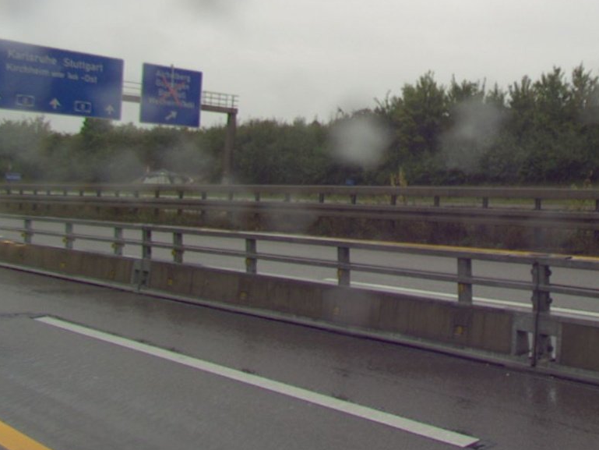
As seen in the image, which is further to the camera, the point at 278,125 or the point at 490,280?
the point at 278,125

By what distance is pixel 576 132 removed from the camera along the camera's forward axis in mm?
41798

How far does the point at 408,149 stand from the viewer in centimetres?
5199

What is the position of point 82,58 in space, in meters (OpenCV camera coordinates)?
(-14.47, -11.12, 55.49)

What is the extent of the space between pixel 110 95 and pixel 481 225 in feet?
150

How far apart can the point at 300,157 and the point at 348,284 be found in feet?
159

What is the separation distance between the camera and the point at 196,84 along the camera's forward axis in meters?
61.2

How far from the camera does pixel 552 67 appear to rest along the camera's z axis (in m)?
44.3

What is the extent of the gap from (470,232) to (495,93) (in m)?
34.7

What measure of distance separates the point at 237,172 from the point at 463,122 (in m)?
22.5

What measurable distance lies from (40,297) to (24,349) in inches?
1760

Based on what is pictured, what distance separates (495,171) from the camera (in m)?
45.2

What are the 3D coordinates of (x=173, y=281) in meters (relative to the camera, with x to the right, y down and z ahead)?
(-1.45, 0.64, 9.72)

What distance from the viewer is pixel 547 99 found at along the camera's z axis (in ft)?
146

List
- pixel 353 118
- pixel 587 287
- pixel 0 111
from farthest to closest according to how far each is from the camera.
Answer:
pixel 353 118, pixel 0 111, pixel 587 287

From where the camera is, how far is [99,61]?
56.3 meters

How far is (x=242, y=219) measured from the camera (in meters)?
22.0

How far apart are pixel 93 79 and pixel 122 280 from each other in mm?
48215

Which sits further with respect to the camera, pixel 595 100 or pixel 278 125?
pixel 278 125

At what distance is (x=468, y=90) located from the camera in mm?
48428

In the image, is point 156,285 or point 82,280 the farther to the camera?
point 82,280

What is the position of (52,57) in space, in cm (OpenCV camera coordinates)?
(-1598, -1084, 5421)

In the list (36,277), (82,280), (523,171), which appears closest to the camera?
(82,280)
